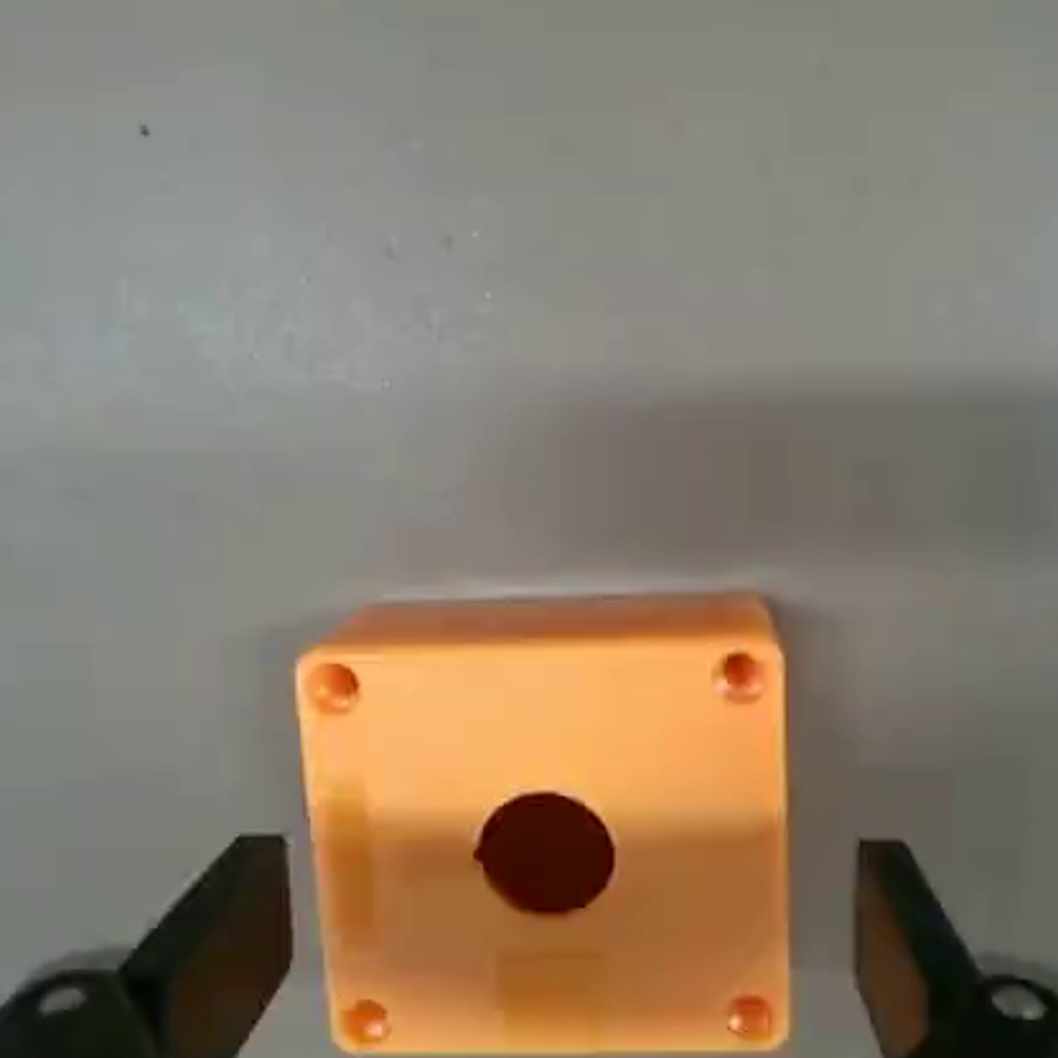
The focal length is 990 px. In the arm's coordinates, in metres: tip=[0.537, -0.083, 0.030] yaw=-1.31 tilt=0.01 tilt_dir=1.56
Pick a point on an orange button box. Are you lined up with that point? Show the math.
Orange button box: pixel (545, 815)
Going straight down, the gripper lands at: (580, 841)
Gap right in the picture: about -0.005 m
Gap up in the picture: about 0.004 m
Picture right, in the arm's axes = (cos(yaw), sin(yaw)) = (cos(-1.31), sin(-1.31)) = (0.258, -0.966)
Picture up, in the arm's axes = (-sin(yaw), cos(yaw)) = (0.966, 0.258)
Move = gap right * picture right + gap up * picture up = -0.005 * (0.258, -0.966) + 0.004 * (0.966, 0.258) = (0.003, 0.006) m
New position = tip + move = (0.537, -0.083) + (0.003, 0.006) = (0.540, -0.077) m
Distance to move = sqrt(0.003^2 + 0.006^2) = 0.007 m
Lined up (within 0.02 m)? 0.007 < 0.02, so yes
